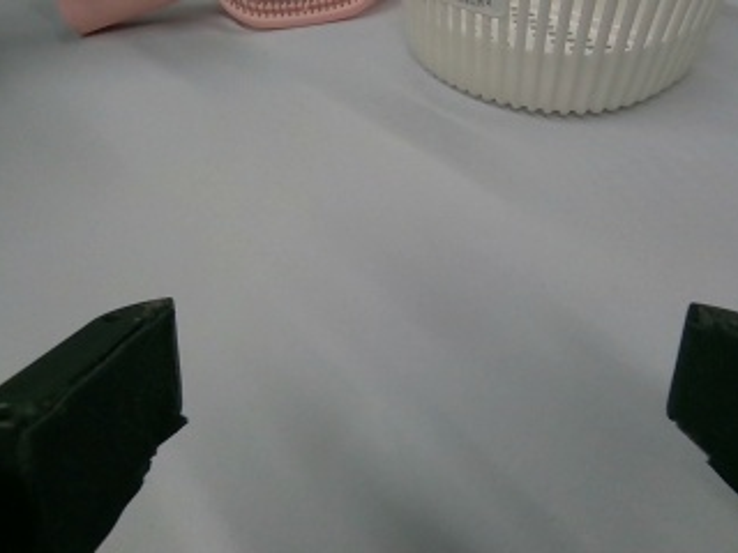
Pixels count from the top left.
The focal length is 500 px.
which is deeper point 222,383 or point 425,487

point 222,383

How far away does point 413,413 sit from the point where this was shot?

0.151 metres

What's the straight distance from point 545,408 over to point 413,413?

0.038 metres

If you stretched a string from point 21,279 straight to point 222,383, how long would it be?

0.110 metres

